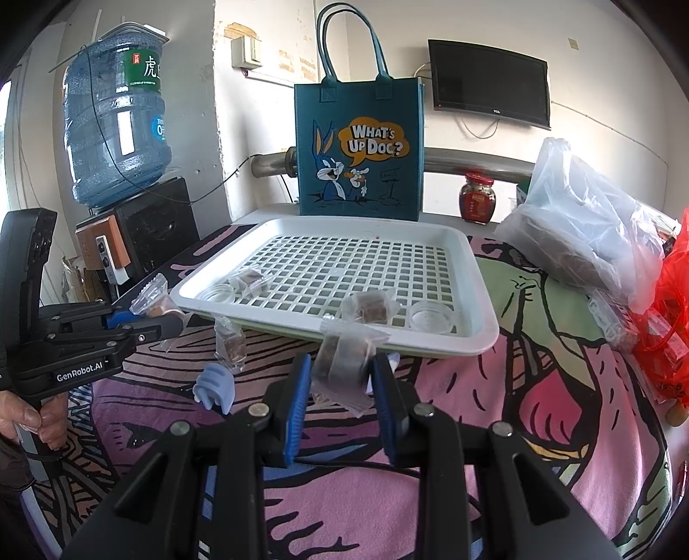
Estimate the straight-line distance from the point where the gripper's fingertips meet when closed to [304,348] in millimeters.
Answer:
101

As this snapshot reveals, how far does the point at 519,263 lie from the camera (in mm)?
332

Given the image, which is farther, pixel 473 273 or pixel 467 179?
pixel 467 179

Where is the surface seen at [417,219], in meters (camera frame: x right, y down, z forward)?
(0.146, -0.138, 0.487)

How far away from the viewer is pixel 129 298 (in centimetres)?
30.0

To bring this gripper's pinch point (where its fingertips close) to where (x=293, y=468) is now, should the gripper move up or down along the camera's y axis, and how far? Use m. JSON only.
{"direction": "down", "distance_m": 0.071}

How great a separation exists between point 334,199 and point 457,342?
0.433m

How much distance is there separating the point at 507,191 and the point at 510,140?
1.068 feet

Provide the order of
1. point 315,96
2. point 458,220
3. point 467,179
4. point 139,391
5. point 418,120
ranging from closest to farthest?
1. point 139,391
2. point 418,120
3. point 315,96
4. point 467,179
5. point 458,220

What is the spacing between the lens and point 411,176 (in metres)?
0.454

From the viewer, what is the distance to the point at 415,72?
42.66 inches

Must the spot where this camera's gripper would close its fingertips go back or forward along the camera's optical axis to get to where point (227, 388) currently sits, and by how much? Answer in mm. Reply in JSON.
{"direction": "forward", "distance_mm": 24}

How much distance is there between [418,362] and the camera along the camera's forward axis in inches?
8.00

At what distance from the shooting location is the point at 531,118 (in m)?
0.966

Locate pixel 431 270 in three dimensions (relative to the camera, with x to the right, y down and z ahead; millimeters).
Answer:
(107, -24, 303)

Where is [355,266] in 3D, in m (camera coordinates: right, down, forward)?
(0.017, -0.031, 0.321)

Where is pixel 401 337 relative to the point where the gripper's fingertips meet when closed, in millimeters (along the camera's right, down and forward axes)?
(41, -5, 49)

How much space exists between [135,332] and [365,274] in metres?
0.240

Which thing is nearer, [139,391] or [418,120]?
[139,391]

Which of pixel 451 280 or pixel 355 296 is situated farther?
pixel 451 280

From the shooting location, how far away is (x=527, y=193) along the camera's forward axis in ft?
1.303

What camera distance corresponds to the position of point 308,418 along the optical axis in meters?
0.166

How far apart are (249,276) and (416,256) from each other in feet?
0.684

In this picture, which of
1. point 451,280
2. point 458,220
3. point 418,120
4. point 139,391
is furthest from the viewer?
point 458,220

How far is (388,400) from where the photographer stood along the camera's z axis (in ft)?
0.278

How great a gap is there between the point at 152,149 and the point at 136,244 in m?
0.199

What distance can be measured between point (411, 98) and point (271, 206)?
1.401 ft
